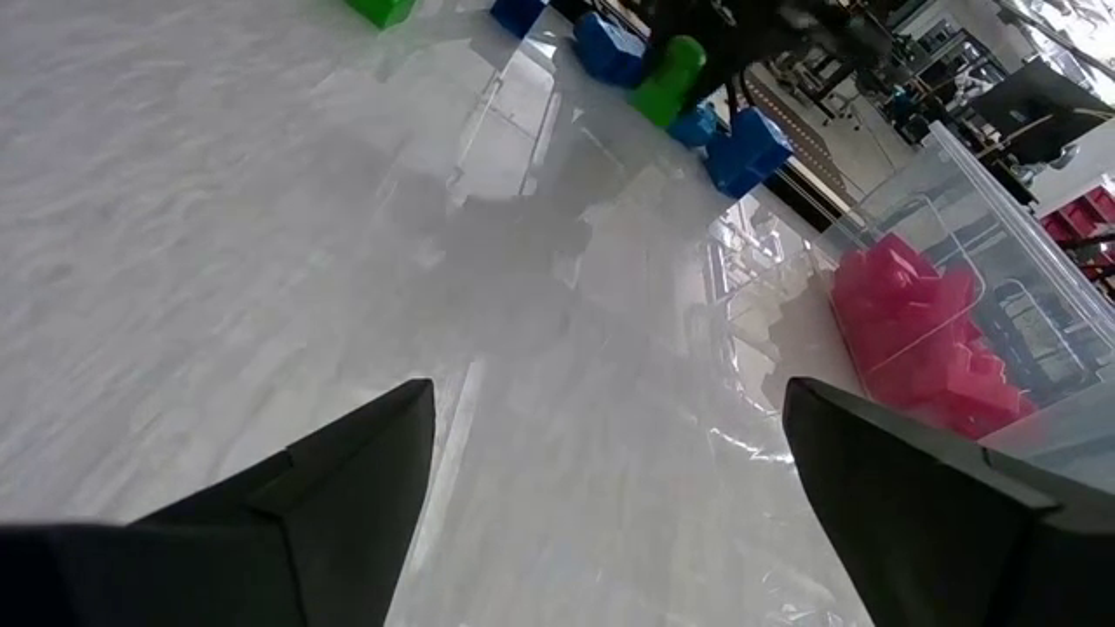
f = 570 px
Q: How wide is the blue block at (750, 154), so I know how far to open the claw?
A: Close to 69 mm.
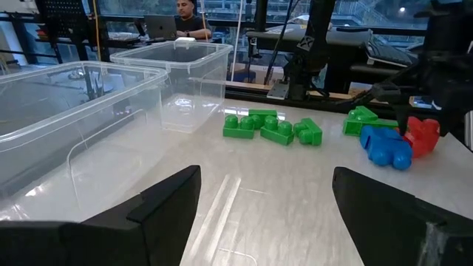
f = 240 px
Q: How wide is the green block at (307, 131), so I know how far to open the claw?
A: Close to 53 mm.
